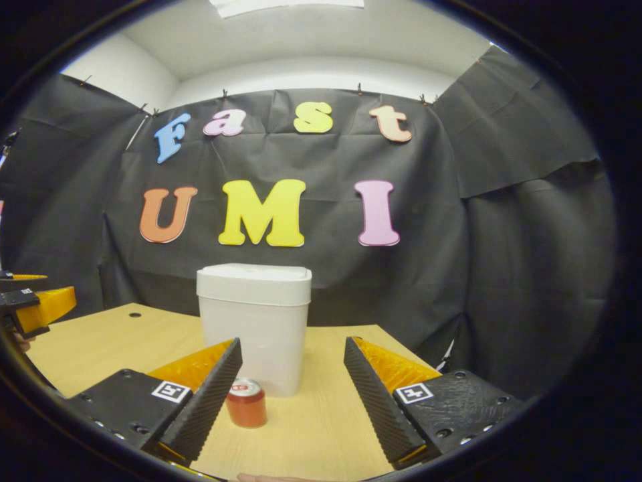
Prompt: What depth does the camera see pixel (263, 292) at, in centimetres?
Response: About 31.5 centimetres.

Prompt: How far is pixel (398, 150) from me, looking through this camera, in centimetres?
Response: It's 86.4 centimetres away.

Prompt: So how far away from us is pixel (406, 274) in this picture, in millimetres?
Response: I'd estimate 821 millimetres.

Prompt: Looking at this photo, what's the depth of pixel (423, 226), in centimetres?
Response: Approximately 83.0 centimetres.

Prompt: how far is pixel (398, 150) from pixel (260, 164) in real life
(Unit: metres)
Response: Somewhere around 0.638 metres.

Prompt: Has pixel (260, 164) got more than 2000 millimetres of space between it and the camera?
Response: No

